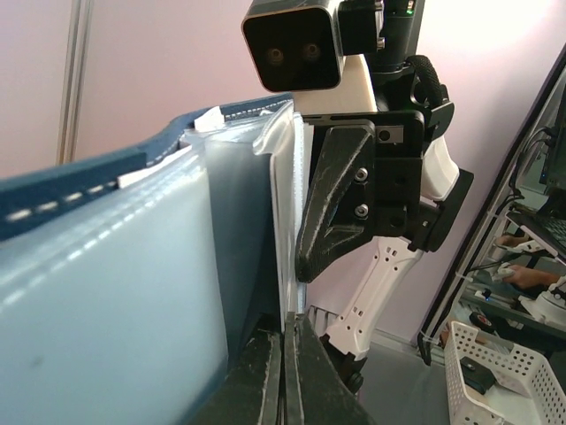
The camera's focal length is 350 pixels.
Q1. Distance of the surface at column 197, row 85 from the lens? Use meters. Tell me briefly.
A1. The camera sees the surface at column 197, row 85 at a depth of 0.791 m.

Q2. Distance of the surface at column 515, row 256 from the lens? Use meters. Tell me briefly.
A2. The camera sees the surface at column 515, row 256 at a depth of 0.752 m.

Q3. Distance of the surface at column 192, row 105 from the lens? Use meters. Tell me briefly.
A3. The camera sees the surface at column 192, row 105 at a depth of 0.805 m.

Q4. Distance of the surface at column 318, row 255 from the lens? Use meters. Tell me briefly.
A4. The camera sees the surface at column 318, row 255 at a depth of 0.142 m.

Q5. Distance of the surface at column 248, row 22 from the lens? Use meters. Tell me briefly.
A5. The camera sees the surface at column 248, row 22 at a depth of 0.153 m.

